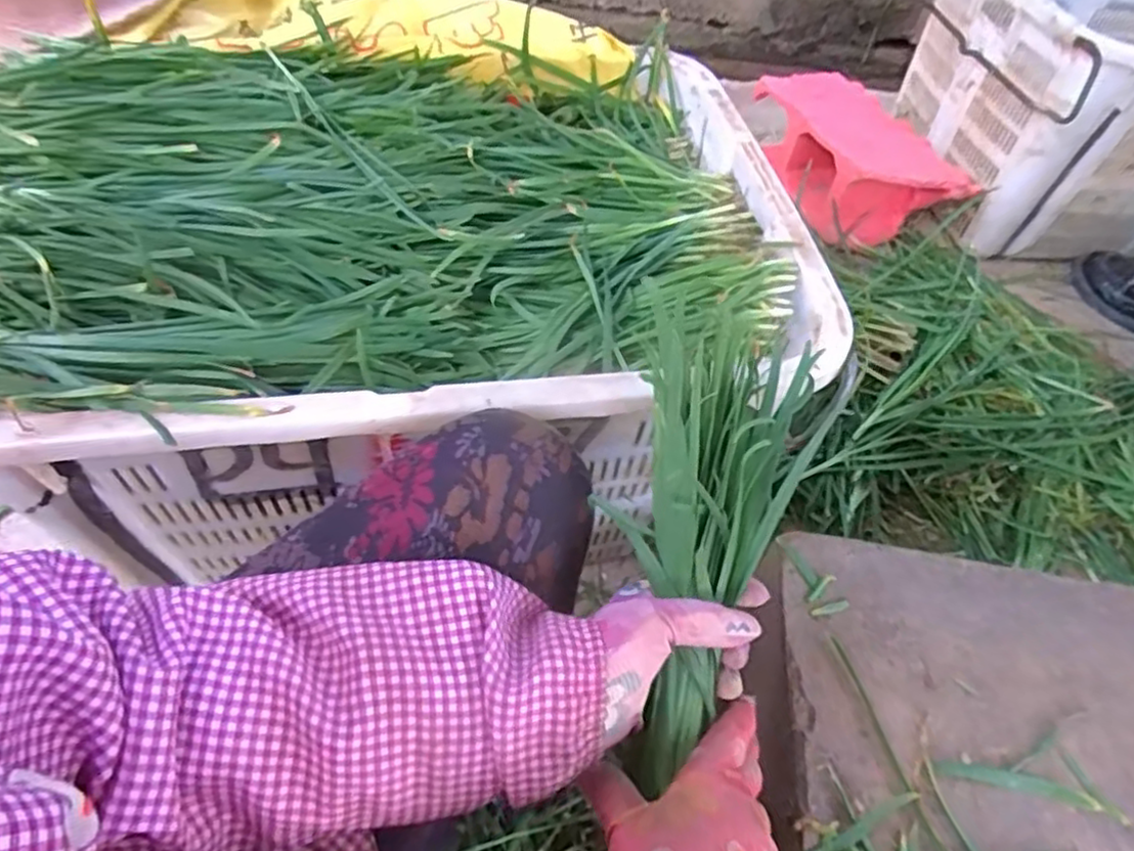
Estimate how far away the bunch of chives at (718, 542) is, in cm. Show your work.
Opposite edges: (747, 318), (633, 783)
Physical size: about 27.7 cm
Apparent size = sqrt((747 - 633)^2 + (783 - 318)^2) = 479 px
Focal length: about 700 px
Depth = focal length * physical size / apparent size = 700 * 27.7 / 479 = 40.5 cm
